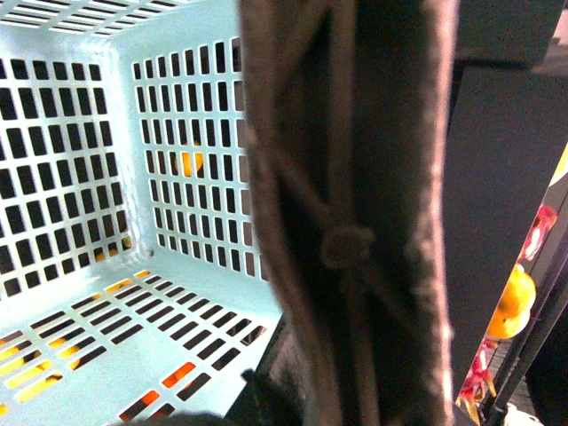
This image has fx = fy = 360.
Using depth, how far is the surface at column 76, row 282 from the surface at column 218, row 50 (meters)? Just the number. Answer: 0.230
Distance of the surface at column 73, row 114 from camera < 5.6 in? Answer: No.
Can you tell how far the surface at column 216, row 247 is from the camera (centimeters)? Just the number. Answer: 31.7
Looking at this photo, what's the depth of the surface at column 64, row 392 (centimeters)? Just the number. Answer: 22.2
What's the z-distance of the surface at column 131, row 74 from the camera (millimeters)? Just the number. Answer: 295
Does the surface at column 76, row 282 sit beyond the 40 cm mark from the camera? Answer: No.
